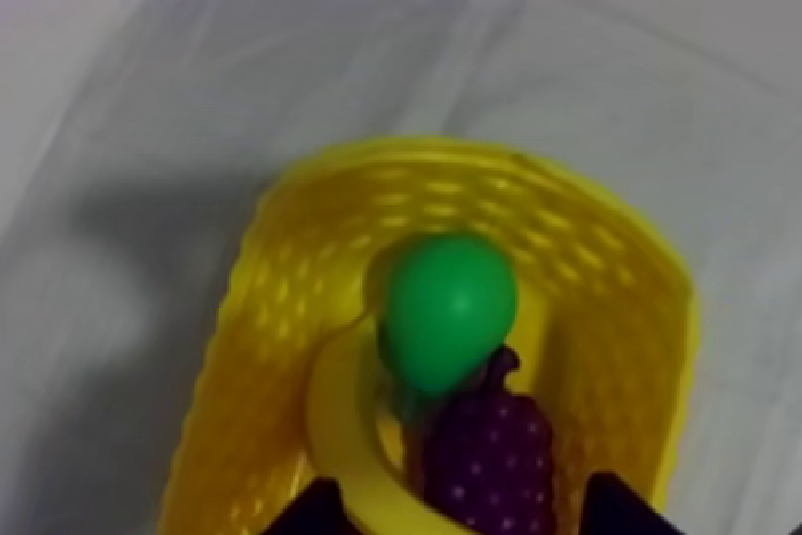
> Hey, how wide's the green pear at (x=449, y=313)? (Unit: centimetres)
About 6.1 cm across.
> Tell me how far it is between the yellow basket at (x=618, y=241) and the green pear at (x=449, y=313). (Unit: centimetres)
Around 8.0 cm, point to point.
